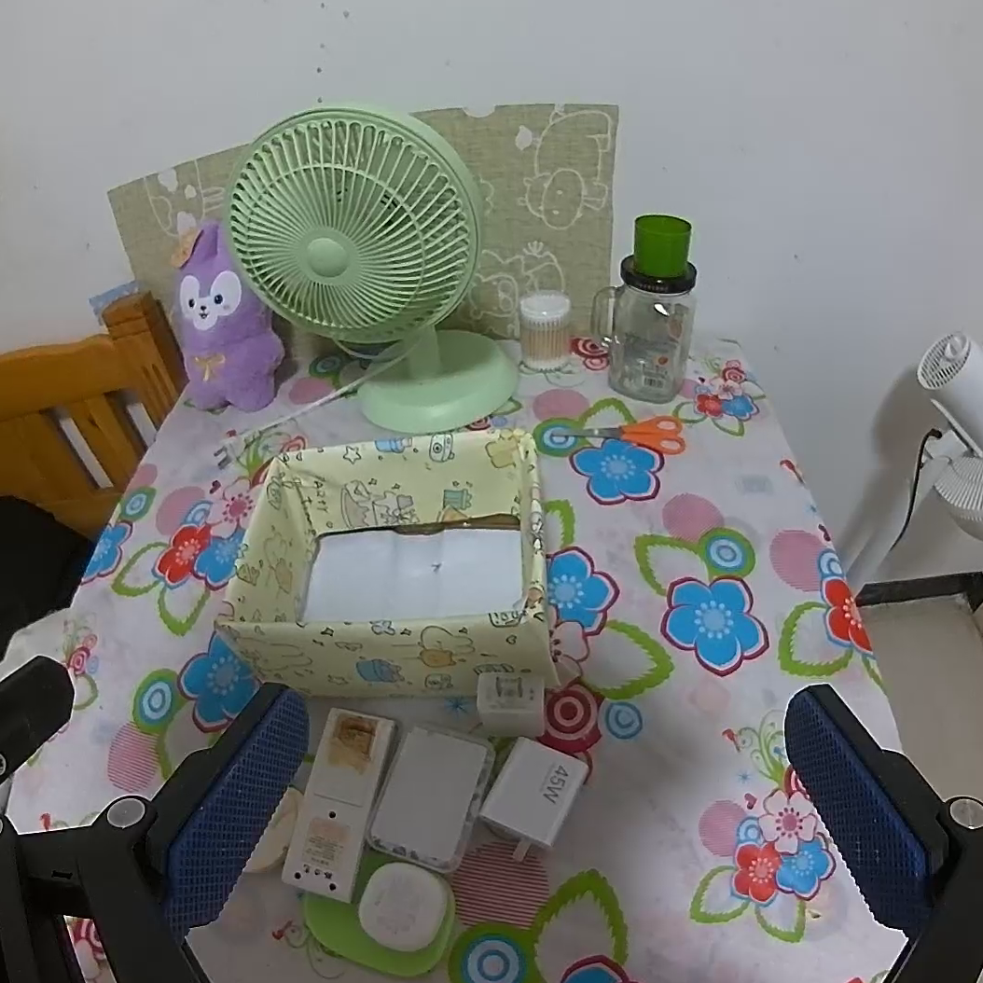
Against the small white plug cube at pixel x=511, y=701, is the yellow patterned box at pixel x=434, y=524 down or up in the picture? up
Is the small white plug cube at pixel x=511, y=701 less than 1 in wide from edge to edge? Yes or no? No
